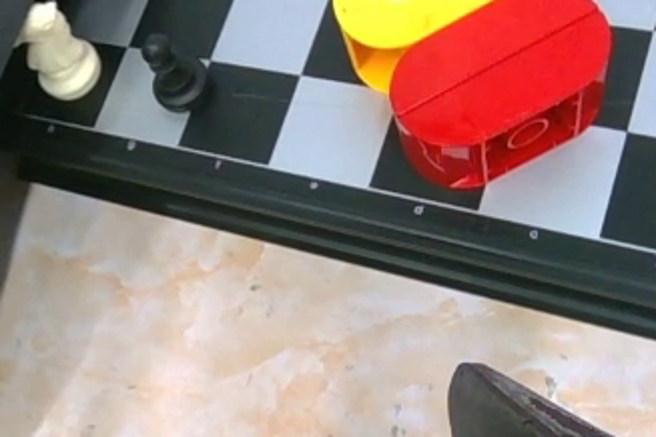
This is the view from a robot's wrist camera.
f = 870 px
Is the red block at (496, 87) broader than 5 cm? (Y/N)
Y
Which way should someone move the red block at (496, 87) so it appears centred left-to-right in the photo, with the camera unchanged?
left
